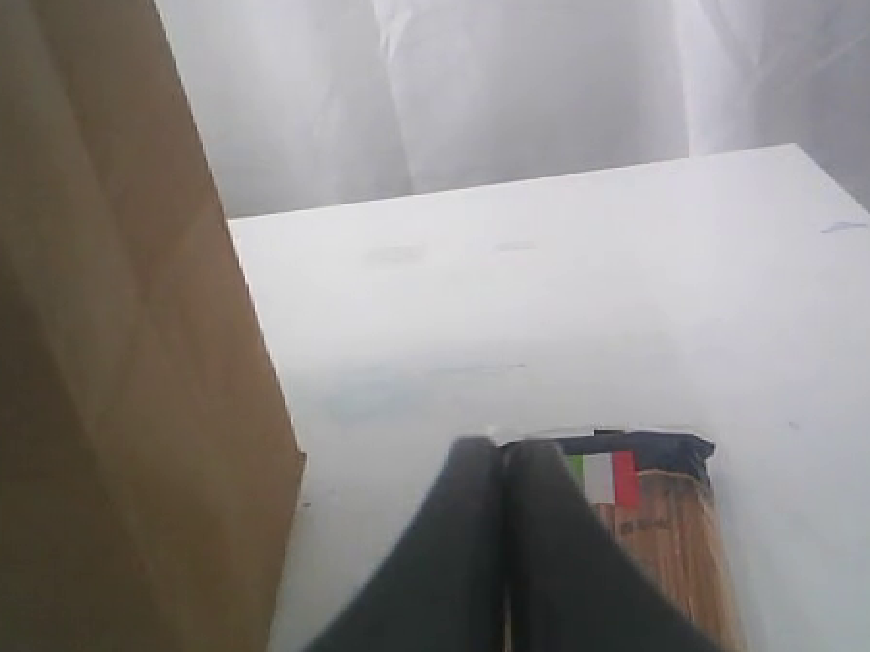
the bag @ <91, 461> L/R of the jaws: left
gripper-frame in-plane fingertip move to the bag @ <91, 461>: left: 10.1 cm, down: 5.8 cm
